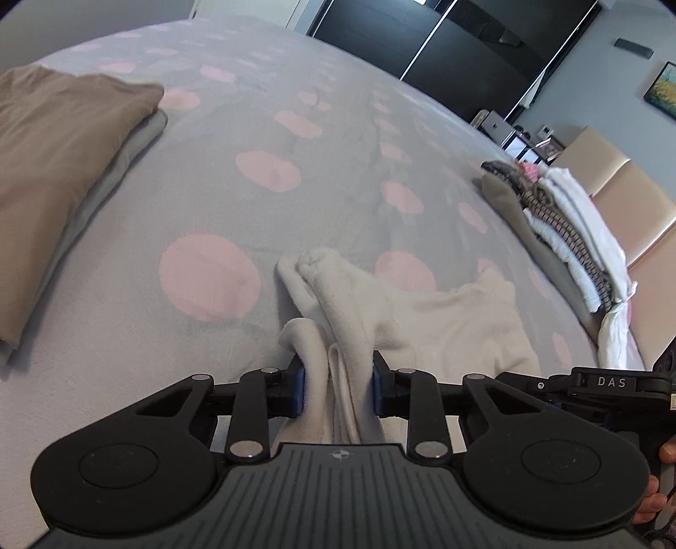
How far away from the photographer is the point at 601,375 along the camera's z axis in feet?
0.495

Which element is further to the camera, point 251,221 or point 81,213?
point 251,221

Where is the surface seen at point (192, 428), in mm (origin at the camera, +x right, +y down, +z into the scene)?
(-37, 36, 67)

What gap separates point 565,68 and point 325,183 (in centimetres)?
284.7

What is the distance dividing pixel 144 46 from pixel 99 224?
0.543m

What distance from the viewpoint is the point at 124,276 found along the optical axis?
0.171 m

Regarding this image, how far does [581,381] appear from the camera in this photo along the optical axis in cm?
16.2

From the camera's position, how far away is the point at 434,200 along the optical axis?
468 mm

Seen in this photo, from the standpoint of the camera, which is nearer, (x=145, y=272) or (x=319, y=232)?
(x=145, y=272)

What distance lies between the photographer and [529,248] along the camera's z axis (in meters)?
0.589

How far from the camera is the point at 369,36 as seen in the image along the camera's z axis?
1.845 metres

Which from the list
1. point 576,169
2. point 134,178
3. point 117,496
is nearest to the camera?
point 117,496

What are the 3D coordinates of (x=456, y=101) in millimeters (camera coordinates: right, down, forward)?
(927, -1466, 2151)

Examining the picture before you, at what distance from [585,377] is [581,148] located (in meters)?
1.969

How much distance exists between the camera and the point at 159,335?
164 millimetres

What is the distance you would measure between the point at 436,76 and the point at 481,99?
1.392 ft

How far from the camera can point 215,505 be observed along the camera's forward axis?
42mm

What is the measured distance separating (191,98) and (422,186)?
0.371m

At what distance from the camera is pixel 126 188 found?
0.208 metres

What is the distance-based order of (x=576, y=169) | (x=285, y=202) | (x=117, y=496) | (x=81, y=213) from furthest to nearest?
(x=576, y=169) > (x=285, y=202) > (x=81, y=213) > (x=117, y=496)

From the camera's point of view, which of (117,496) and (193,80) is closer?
(117,496)

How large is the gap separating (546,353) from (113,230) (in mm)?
513

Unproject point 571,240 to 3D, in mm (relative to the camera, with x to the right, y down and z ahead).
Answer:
(467, -85, 518)
